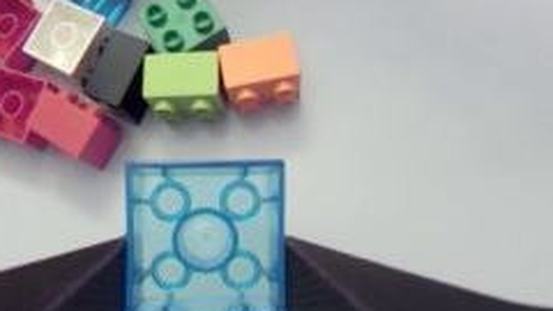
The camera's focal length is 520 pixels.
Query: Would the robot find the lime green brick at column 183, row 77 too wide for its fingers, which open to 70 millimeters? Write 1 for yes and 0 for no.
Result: 0
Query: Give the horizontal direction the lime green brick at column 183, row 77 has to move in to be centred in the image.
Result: Right.
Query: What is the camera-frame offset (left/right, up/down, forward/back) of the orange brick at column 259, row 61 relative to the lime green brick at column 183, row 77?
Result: Right: 31 millimeters, up: 6 millimeters, back: 4 millimeters.
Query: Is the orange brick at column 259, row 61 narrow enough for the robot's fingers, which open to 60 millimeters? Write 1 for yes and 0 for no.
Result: 1
